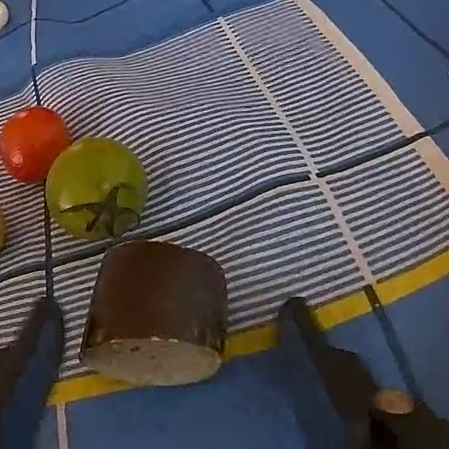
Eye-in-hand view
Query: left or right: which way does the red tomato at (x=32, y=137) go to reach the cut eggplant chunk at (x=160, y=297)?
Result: right
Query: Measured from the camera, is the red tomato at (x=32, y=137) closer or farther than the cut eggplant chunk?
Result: farther
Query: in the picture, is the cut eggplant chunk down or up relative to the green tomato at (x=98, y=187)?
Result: down
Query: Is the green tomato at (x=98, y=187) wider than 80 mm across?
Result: no
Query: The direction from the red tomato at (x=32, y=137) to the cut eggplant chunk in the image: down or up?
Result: down
